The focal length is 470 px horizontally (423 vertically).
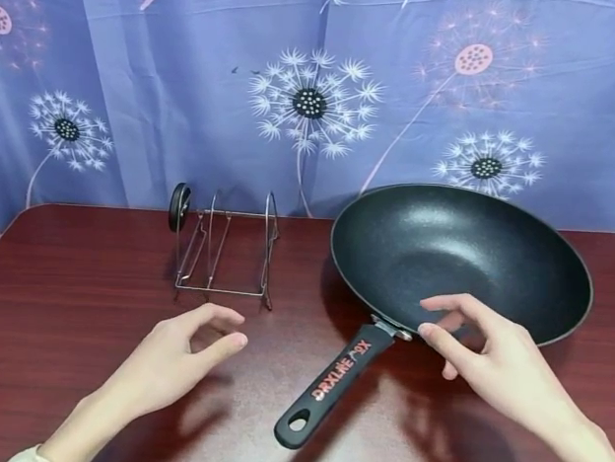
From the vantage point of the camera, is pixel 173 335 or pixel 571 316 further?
pixel 571 316

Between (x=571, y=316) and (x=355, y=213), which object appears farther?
(x=355, y=213)

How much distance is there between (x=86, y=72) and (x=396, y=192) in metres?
0.486

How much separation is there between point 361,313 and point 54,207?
1.764 feet

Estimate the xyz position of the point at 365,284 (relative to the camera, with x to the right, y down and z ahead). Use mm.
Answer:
(76, 79, 657)

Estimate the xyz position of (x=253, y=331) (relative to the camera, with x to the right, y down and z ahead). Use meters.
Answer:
(-0.069, 0.140, 0.602)

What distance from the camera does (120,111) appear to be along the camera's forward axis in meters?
0.623

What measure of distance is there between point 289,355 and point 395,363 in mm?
123

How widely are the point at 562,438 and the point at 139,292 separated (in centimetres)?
48.6

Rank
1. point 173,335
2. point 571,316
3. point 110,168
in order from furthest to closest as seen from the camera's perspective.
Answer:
point 110,168 → point 571,316 → point 173,335

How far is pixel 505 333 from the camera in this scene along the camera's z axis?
41.7 centimetres

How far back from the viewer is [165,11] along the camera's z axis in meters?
0.518

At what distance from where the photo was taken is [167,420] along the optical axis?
49.8 cm

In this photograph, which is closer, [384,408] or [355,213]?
[384,408]

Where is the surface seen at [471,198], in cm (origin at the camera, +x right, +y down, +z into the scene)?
(24.2, -5.5, 72.6)

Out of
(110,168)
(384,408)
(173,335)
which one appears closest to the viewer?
(173,335)

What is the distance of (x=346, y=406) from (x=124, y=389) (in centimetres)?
25.4

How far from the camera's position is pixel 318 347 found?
1.948 ft

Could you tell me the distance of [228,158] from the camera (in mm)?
690

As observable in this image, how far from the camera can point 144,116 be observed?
632 millimetres

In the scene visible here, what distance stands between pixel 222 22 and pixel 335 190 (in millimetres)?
323

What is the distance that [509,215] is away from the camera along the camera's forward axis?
70.1 centimetres

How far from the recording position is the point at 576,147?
666mm
